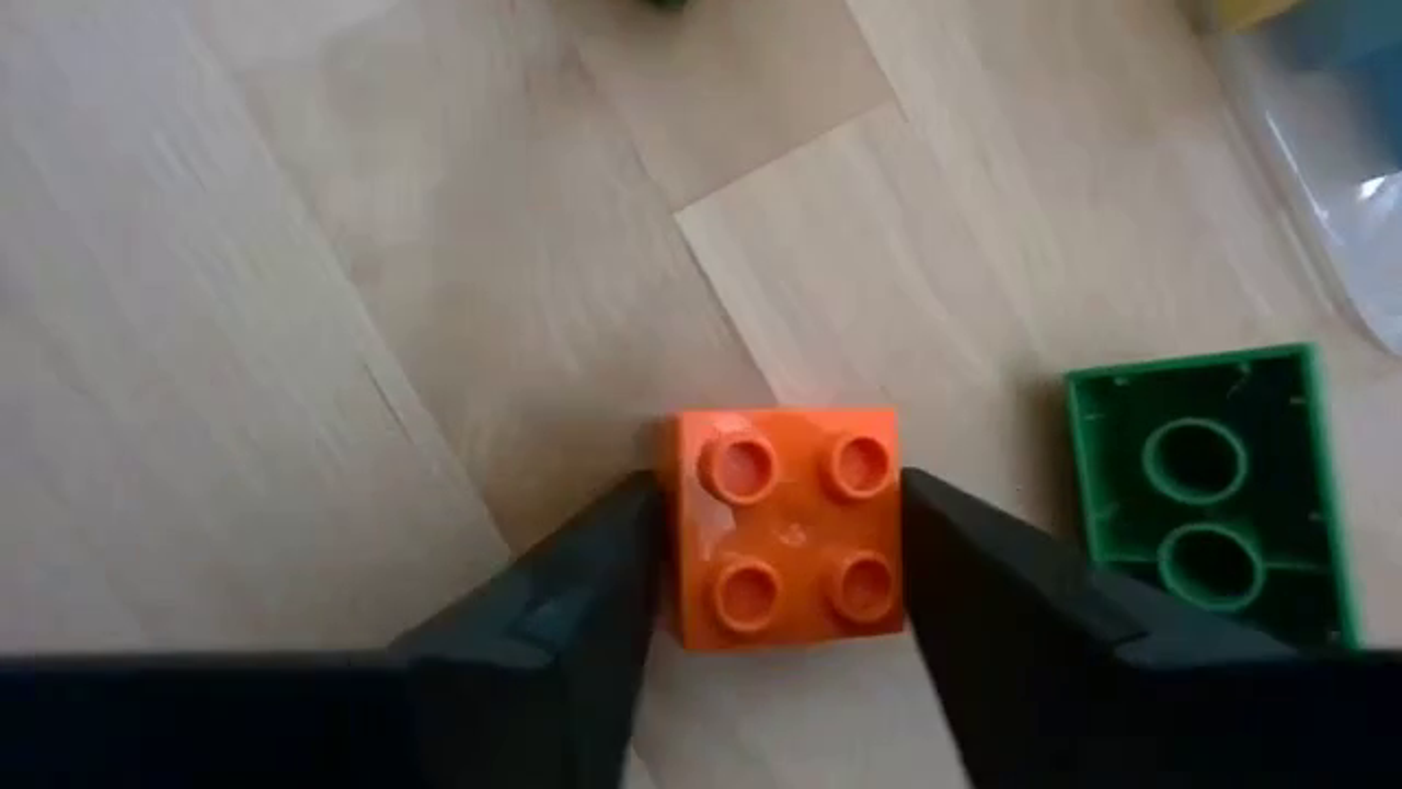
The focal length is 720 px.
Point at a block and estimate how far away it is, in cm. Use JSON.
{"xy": [787, 527], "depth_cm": 9.5}
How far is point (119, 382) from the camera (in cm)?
9.6
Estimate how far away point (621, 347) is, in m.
0.112
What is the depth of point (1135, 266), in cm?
13.4
